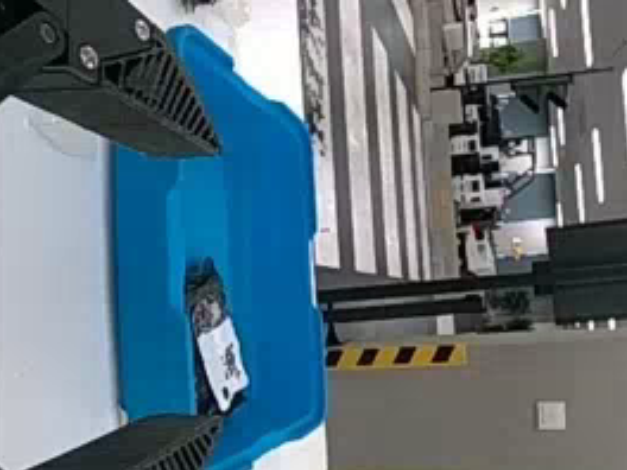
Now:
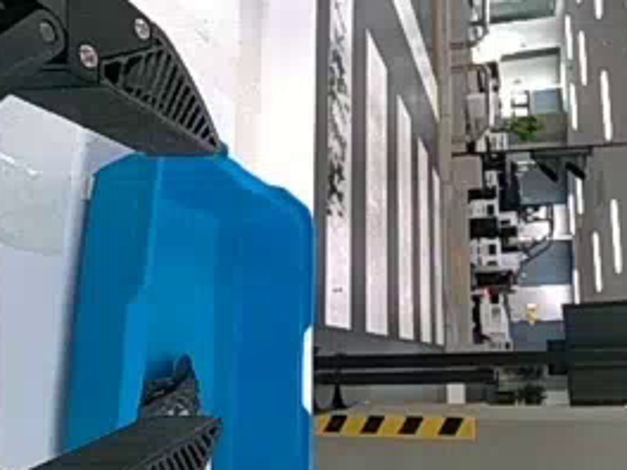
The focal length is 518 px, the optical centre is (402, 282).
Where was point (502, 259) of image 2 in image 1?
[485, 196]
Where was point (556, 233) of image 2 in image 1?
[539, 167]
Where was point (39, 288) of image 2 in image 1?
[83, 192]
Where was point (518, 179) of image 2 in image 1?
[499, 112]
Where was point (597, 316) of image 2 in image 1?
[579, 237]
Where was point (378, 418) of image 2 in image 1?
[373, 351]
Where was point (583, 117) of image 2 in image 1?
[563, 43]
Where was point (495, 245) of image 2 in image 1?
[478, 181]
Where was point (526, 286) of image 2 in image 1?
[510, 221]
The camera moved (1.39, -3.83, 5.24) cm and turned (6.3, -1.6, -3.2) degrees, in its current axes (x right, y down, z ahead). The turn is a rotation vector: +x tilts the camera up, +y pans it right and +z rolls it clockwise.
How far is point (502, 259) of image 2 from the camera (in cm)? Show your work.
In image 1: (485, 196)
Lens distortion: small
Corrected for the turn = (485, 196) rotated by (-6.3, 1.6, 3.2) degrees = (502, 259)
Shift in x = 502 - 502 = 0 px, too small to triangulate
Estimated depth ~ 877.2 cm
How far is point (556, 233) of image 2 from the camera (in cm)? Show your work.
In image 1: (539, 167)
Lens distortion: small
Corrected for the turn = (539, 167) rotated by (-6.3, 1.6, 3.2) degrees = (557, 233)
Shift in x = 557 - 556 = 1 px, too small to triangulate
Estimated depth ~ 855.9 cm
